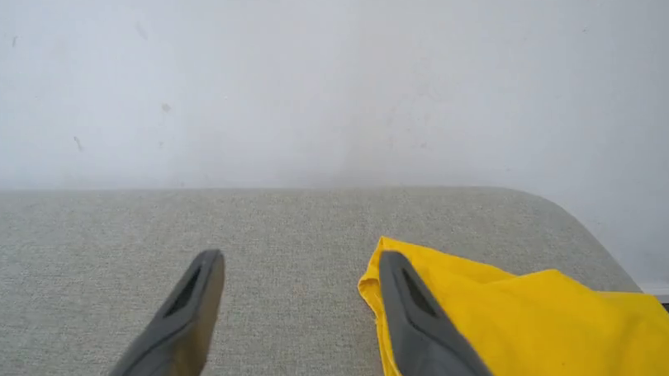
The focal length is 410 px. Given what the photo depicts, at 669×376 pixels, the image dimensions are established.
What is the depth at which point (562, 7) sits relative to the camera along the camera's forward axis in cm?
43.8

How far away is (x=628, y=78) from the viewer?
484mm

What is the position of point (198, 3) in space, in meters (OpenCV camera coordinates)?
(-0.140, -0.189, 0.416)

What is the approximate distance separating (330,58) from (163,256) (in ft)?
0.903

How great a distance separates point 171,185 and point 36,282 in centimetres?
26.7

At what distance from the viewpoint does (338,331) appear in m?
0.266

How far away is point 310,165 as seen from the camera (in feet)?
1.751

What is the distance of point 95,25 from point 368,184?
37.0cm

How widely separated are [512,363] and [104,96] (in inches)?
19.21

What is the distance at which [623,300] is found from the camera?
0.857 ft

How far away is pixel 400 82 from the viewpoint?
0.474 metres

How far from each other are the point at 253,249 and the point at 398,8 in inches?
11.27

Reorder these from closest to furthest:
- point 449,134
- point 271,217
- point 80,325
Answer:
point 80,325, point 271,217, point 449,134

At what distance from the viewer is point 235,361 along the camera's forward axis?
242mm

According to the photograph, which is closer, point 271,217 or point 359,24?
point 271,217

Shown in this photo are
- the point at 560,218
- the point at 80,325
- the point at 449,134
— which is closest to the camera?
the point at 80,325

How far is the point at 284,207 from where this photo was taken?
0.386 m

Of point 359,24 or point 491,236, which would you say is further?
point 359,24

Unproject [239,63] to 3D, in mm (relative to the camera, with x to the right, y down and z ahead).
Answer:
(-107, -138, 454)

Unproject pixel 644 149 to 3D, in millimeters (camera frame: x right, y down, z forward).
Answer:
(393, -48, 538)

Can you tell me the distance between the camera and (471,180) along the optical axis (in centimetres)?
55.7

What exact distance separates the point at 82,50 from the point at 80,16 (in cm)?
3.7
